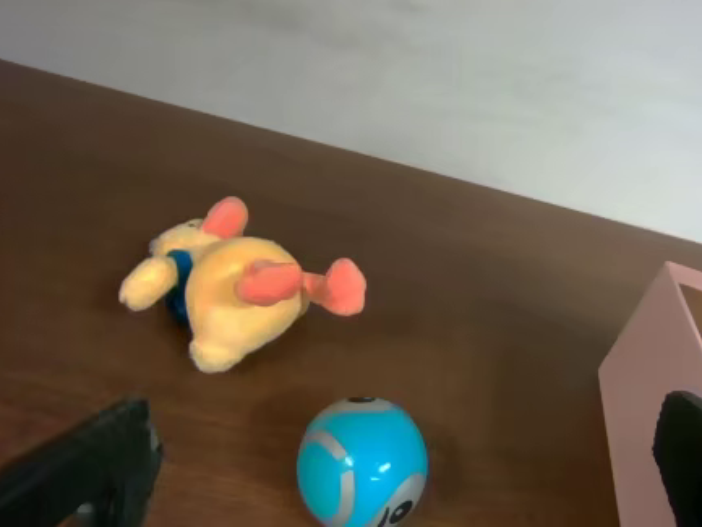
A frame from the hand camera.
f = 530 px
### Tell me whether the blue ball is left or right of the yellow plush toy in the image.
right

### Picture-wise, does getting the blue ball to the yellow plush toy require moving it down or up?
up

